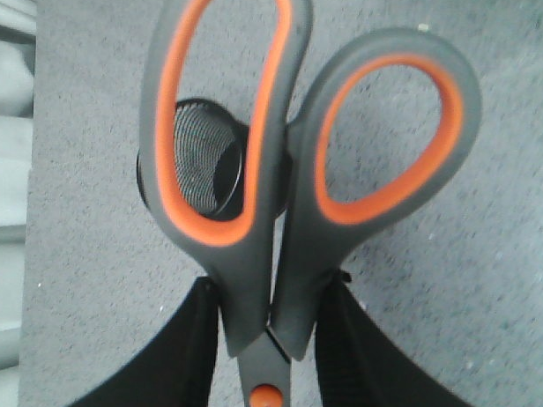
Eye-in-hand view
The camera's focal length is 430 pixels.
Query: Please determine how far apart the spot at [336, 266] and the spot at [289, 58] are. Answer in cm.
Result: 5 cm
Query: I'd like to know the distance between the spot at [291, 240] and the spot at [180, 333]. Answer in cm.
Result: 4 cm
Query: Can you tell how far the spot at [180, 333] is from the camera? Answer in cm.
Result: 9 cm
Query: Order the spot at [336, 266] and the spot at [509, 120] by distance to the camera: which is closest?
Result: the spot at [336, 266]
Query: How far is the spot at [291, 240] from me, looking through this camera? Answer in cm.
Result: 11 cm
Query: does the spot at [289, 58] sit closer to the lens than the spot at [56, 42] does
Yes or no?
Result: yes
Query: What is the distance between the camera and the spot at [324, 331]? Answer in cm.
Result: 10 cm
